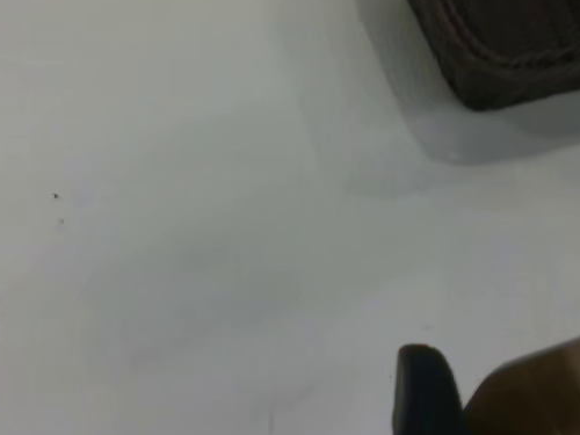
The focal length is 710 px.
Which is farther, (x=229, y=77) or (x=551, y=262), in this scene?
(x=229, y=77)

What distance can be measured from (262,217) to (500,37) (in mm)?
217

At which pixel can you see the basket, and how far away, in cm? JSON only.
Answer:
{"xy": [519, 29], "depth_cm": 51.7}

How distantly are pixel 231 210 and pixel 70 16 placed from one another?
8.47 inches

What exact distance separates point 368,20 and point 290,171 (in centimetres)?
14.2

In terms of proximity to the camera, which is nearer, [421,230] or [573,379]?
[421,230]

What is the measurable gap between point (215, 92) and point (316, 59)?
0.256 ft

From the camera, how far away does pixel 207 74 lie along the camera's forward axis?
0.525 metres

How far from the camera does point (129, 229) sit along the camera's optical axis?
0.472 meters

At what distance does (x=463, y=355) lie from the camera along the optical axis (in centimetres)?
42.2

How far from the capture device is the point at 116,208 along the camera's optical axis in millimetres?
479

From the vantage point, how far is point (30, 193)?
0.488 m

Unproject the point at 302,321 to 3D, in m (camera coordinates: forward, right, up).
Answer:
(0.436, 0.008, -0.065)

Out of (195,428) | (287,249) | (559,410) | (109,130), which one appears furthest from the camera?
(559,410)

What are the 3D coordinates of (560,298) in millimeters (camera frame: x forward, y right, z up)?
(434, 165, -50)

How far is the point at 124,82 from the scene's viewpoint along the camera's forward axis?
1.726 feet

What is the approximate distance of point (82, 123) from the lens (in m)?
0.511

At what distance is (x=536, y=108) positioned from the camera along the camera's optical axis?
0.495 meters
